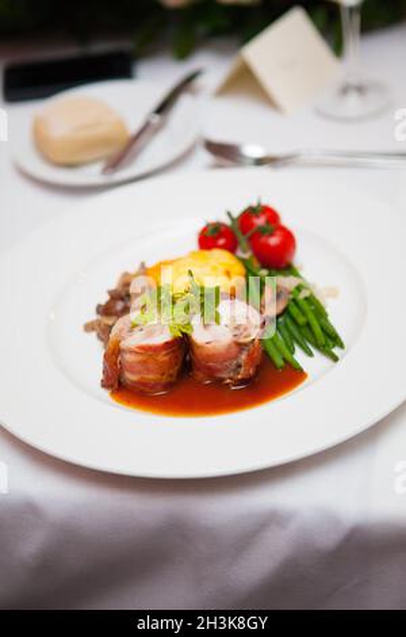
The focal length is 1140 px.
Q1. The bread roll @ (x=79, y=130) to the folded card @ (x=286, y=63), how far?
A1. Just about 0.206 m.

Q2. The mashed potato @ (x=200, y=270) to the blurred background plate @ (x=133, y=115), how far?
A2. Just about 0.299 m.

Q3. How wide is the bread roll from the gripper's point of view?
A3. Close to 0.080 m.

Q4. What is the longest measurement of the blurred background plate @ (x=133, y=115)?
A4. Approximately 0.169 m.

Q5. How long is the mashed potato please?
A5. Roughly 0.070 m at its longest.

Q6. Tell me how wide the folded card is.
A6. Roughly 0.108 m.

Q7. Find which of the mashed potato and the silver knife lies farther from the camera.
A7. The silver knife is further away.

